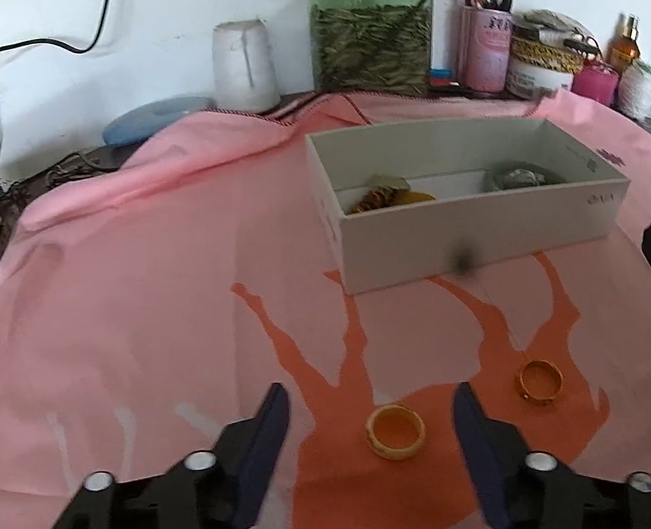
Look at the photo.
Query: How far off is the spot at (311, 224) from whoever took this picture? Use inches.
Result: About 8.8 in.
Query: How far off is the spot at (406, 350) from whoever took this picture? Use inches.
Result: About 6.0 in.
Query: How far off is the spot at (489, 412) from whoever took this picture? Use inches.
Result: About 4.9 in.
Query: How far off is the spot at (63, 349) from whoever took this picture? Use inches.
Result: About 6.8 in.
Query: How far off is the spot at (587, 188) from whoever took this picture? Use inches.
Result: About 6.3 in.
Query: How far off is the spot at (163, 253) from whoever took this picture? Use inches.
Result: About 8.7 in.
